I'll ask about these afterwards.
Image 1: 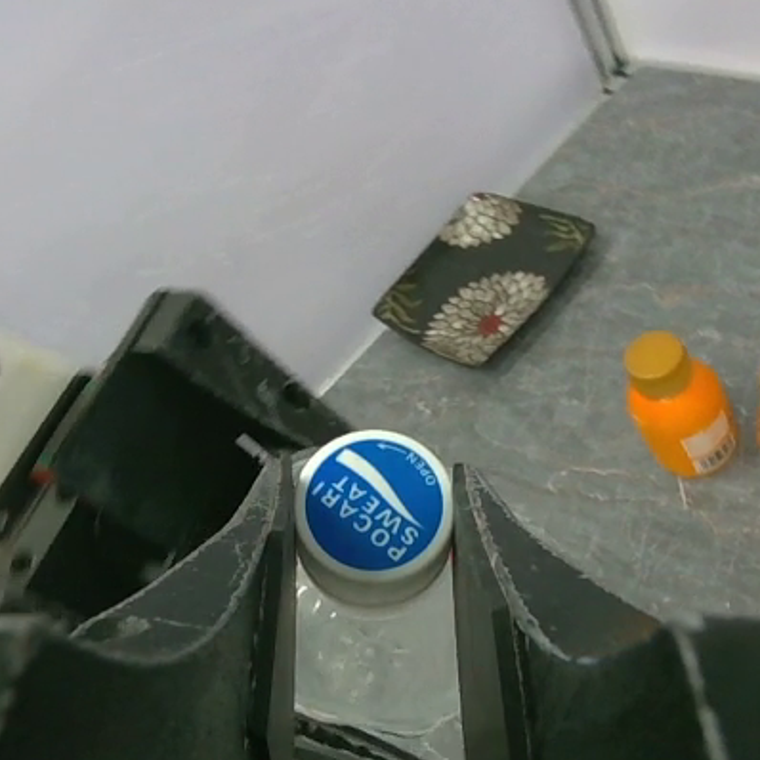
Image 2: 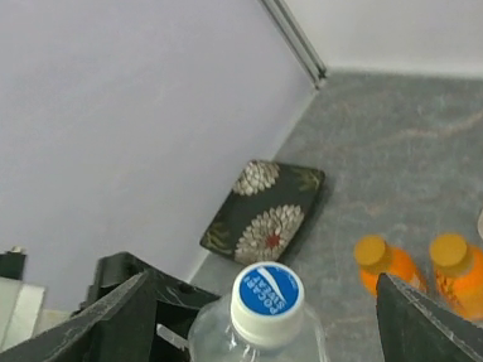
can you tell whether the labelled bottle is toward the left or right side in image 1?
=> right
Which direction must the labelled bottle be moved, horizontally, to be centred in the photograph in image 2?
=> left
